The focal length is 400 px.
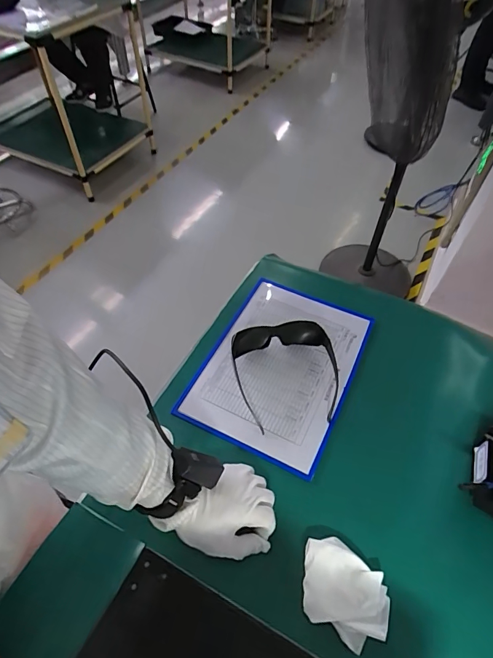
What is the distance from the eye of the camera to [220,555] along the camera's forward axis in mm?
466

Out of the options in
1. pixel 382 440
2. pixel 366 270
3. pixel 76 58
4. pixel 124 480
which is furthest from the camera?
pixel 76 58

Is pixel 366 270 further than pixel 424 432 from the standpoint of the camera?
Yes

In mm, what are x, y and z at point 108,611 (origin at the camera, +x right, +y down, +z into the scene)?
(-155, 317, 448)

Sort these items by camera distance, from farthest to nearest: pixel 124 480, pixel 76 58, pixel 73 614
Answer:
1. pixel 76 58
2. pixel 73 614
3. pixel 124 480

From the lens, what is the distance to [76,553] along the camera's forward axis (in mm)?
481

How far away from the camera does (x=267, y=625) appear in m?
0.442

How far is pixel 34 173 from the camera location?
7.066ft

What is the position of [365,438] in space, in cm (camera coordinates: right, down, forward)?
(19.2, 17.6, 64.6)

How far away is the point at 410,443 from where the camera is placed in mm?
601

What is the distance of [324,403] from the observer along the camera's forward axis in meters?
0.602

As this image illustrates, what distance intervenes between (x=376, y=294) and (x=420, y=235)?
1.600m

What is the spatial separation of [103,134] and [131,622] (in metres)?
2.524

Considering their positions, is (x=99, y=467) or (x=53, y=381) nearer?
(x=53, y=381)

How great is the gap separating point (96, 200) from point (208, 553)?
6.648ft

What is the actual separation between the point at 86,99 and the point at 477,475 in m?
2.635

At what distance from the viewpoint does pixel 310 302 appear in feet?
2.367

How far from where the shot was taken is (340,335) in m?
0.673

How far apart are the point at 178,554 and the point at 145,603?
5.9cm

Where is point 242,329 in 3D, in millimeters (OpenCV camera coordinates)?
(-6, 1, 617)

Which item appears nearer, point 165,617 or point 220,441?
point 165,617

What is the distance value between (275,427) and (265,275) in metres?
0.309

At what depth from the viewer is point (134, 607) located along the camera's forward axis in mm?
453
